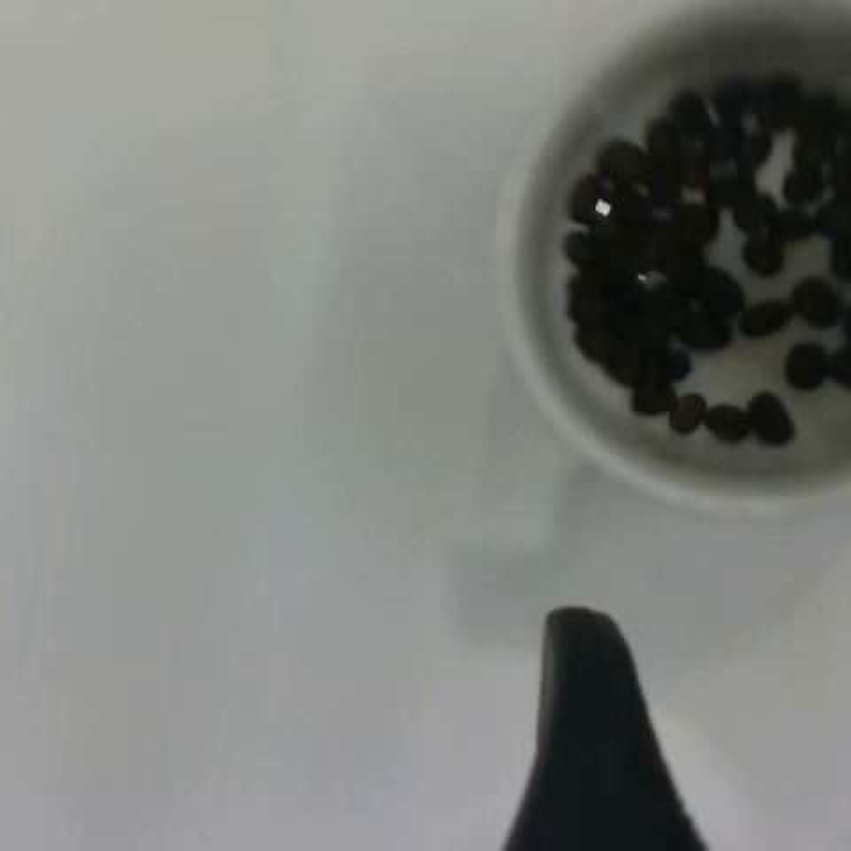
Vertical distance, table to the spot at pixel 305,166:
0.0cm
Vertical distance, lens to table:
26.0cm
